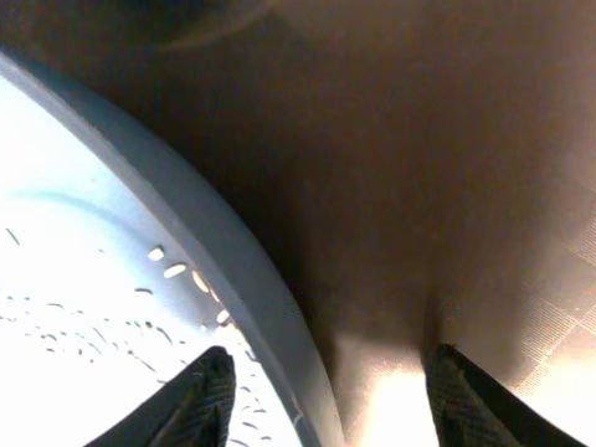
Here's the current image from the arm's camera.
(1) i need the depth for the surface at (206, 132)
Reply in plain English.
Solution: Somewhere near 9.8 centimetres.
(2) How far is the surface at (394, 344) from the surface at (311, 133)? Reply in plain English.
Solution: Estimated: 5.4 centimetres.
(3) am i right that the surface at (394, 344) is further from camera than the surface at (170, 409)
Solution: Yes
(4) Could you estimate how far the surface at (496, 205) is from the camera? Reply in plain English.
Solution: Close to 8.3 centimetres.
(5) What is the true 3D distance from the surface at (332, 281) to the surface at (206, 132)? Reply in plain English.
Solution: It's about 4.7 centimetres.
